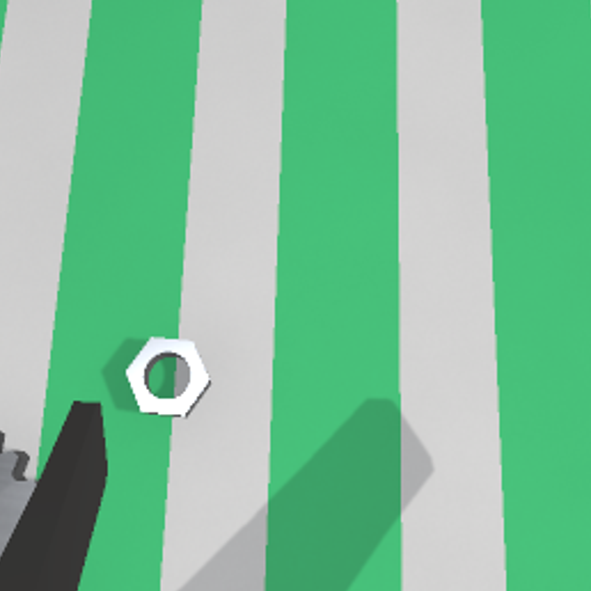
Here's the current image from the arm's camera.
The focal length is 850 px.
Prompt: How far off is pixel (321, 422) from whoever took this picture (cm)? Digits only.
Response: 15.6

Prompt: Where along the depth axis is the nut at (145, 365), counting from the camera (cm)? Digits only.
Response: 15.0

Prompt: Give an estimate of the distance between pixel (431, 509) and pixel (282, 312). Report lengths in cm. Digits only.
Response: 4.3

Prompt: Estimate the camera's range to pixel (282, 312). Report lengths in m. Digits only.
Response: 0.159

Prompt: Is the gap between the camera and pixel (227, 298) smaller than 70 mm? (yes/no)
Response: No.

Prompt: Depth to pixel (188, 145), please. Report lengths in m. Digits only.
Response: 0.165

